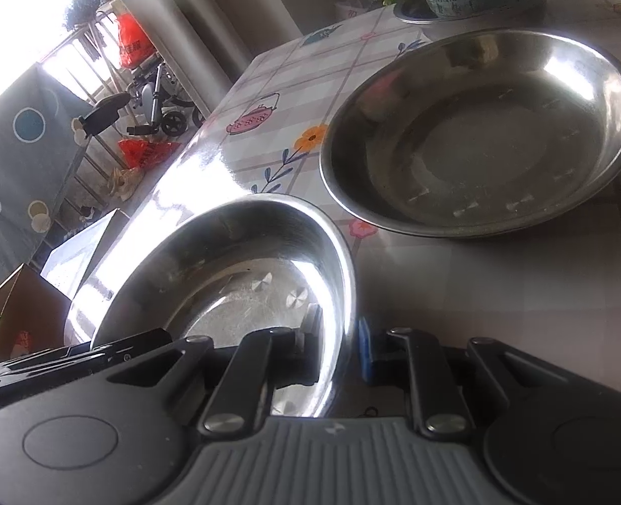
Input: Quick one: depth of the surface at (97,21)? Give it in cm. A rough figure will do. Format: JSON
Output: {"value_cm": 201}
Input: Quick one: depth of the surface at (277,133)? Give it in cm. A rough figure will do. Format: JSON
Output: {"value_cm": 37}
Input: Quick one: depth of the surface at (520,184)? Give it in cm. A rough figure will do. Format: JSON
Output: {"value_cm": 18}
